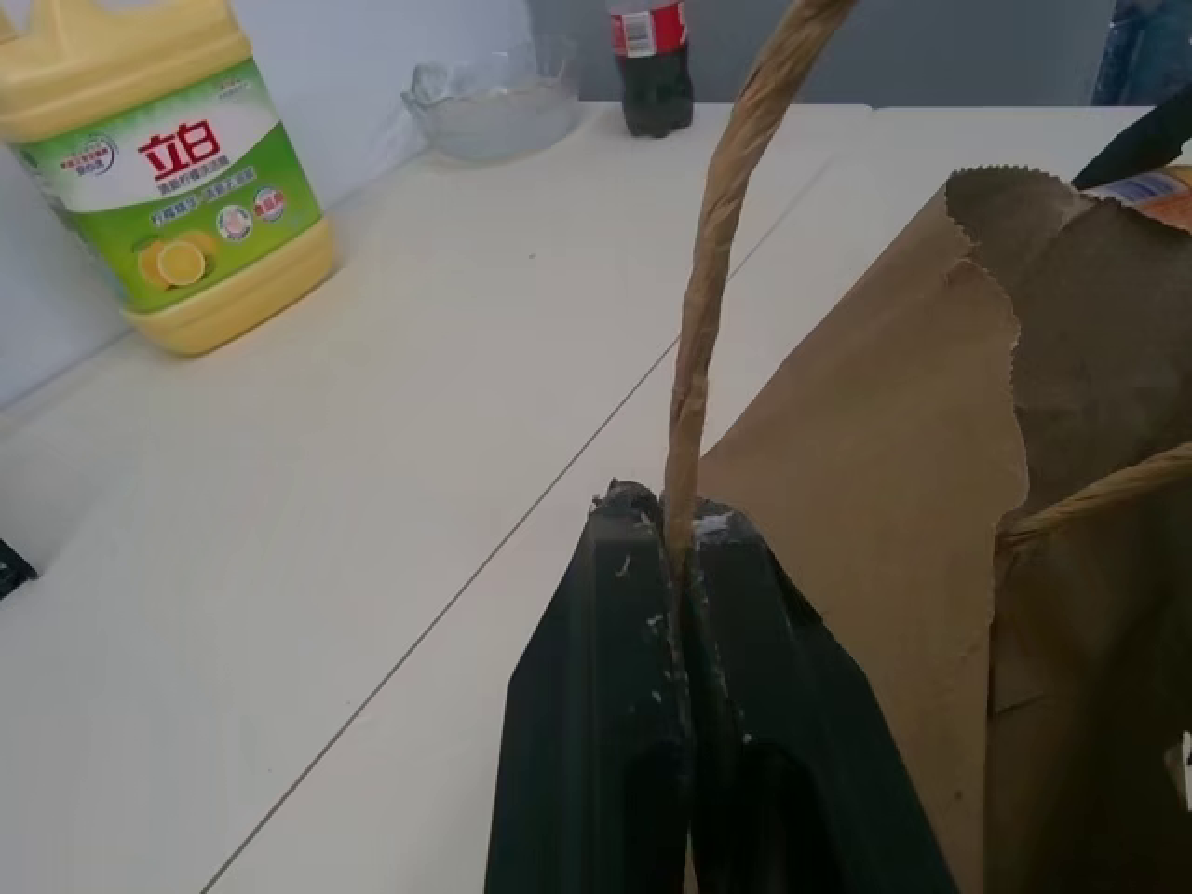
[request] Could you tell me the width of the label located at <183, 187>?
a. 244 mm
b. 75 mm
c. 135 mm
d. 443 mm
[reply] c
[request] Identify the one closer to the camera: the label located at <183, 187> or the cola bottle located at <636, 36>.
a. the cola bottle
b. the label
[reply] b
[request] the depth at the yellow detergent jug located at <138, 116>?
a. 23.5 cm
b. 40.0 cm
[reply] b
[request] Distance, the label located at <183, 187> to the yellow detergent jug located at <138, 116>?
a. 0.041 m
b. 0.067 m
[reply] a
